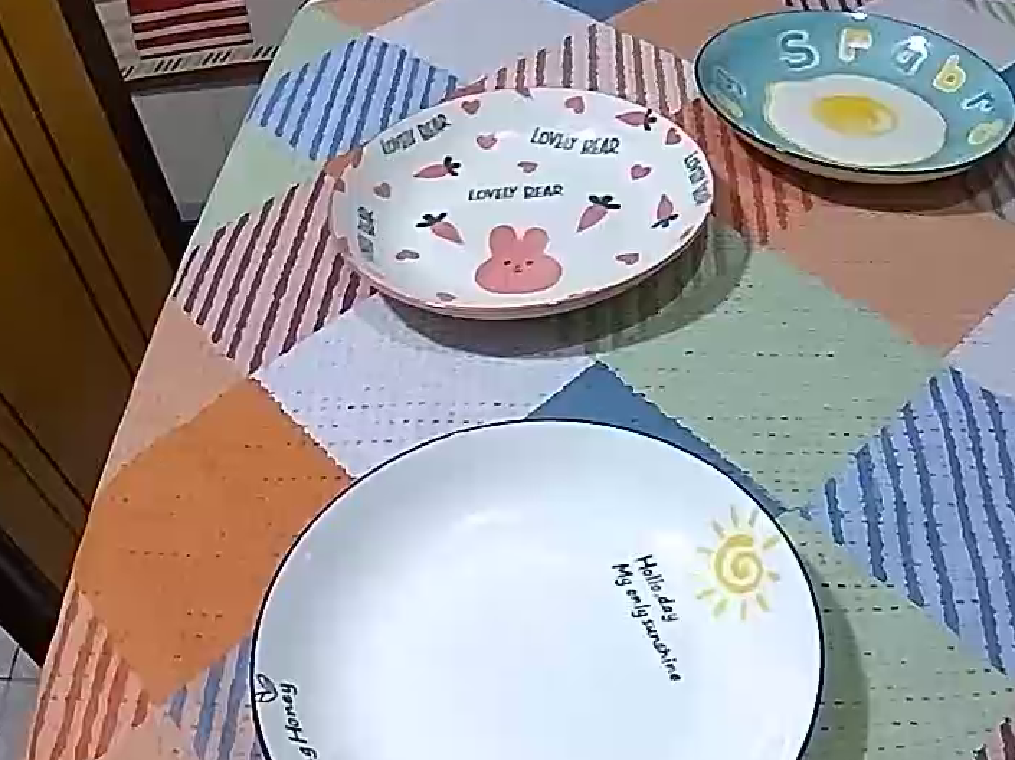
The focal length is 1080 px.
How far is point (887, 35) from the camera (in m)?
0.664
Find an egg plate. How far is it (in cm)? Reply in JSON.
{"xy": [855, 95], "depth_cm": 64.4}
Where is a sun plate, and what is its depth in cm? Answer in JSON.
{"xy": [536, 664], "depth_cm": 39.9}
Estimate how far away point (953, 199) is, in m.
0.591
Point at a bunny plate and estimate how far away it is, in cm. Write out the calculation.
Position in the image: (529, 199)
Edge pixels: (334, 209), (712, 199)
Apparent size = sqrt((712 - 334)^2 + (209 - 199)^2) = 378 px
Physical size: about 20.1 cm
Depth = focal length * physical size / apparent size = 1080 * 20.1 / 378 = 57.4 cm
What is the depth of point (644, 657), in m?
0.402
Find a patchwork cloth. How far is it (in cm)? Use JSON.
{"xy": [730, 333], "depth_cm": 51.9}
